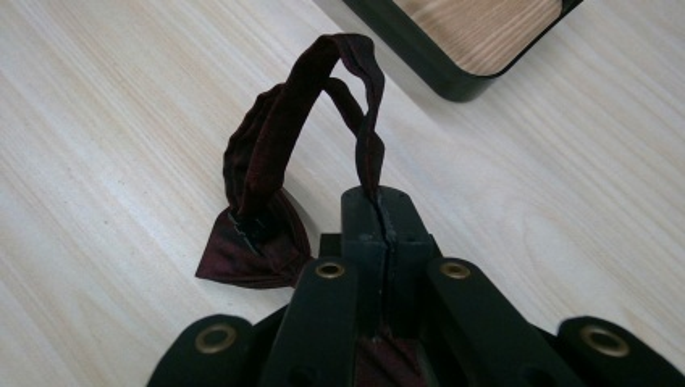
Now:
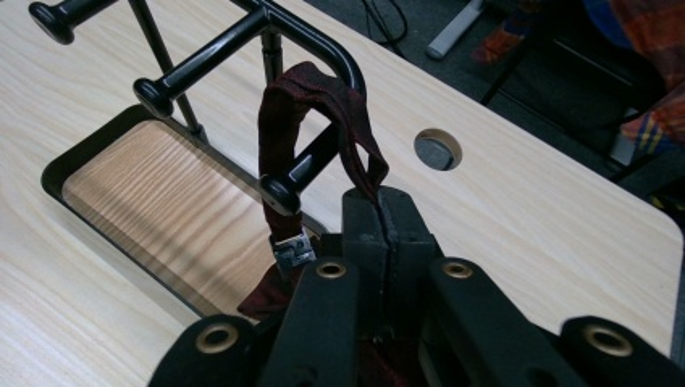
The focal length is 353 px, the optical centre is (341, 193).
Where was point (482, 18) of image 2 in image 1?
out of view
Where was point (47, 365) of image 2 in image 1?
[231, 72]
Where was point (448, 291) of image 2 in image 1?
on the gripper
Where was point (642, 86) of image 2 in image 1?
out of view
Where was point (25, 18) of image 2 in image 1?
out of view
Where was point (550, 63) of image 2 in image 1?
out of view
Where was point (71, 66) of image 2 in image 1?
out of view
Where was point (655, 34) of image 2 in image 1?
out of view
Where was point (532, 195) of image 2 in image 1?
out of view
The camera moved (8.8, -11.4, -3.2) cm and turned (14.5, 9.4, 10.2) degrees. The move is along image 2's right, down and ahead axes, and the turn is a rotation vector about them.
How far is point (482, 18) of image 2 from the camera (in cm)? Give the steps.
Match in image 1: out of view, so can't triangulate
Depth by eye ≈ 149.5 cm
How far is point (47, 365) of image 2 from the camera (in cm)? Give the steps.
Match in image 1: (231, 72)
Lens distortion: small
Corrected for the turn = (231, 72) rotated by (-14.5, -9.4, -10.2) degrees = (158, 187)
Parallax in y = 187 - 365 = -178 px
Pixels from centre = 187 - 193 = -6 px
Depth = (focal length * move down - pixels from centre * move ahead) / parallax = (353 * (-11.4) - (-6) * (-3.2)) / (-178) = (-4024.2 - 19.2) / (-178) = -4043.4 / (-178) = 22.7 cm
